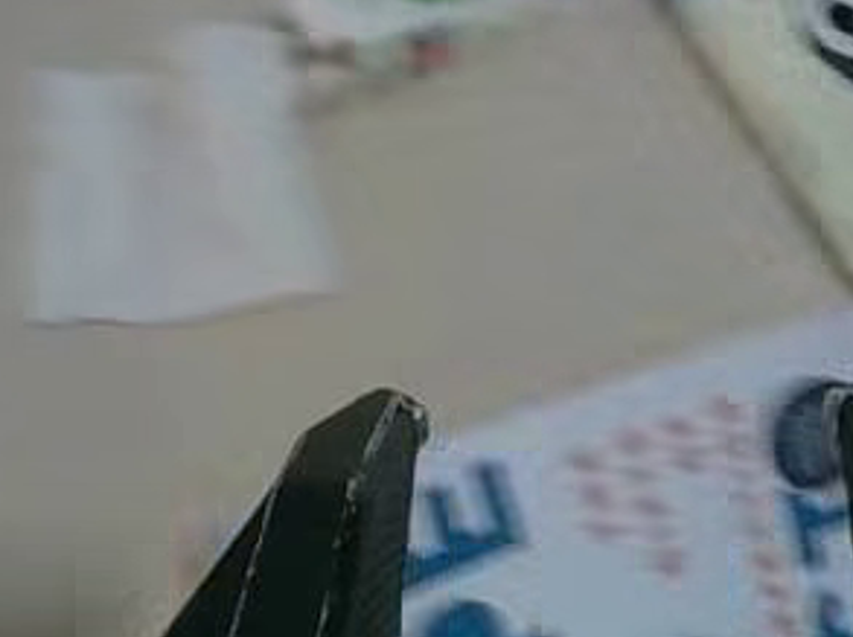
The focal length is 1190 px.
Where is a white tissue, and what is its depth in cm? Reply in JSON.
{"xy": [176, 210], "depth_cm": 37.4}
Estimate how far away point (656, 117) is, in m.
0.473
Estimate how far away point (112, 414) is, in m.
0.346
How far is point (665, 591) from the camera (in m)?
0.341
